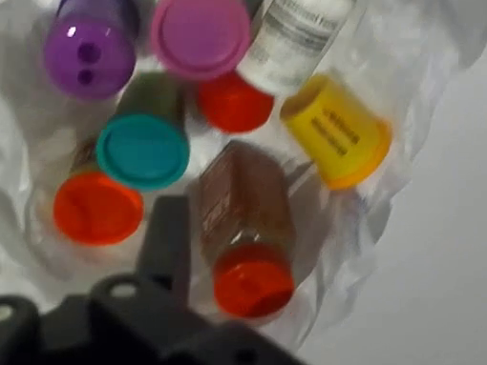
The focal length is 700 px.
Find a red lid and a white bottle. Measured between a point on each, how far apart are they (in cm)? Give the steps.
Red lid: at (235, 102), depth ≈ 39.4 cm
White bottle: at (299, 21), depth ≈ 36.2 cm
Difference in the image plane ≈ 5.3 cm
Depth difference = 39.4 - 36.2 = 3.2 cm
Straight-line distance = √(difference in the image plane² + depth difference²) = √(5.3² + 3.2²) = 6.2 cm
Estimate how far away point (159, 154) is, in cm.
38.4
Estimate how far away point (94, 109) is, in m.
0.425
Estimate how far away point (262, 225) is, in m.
0.392
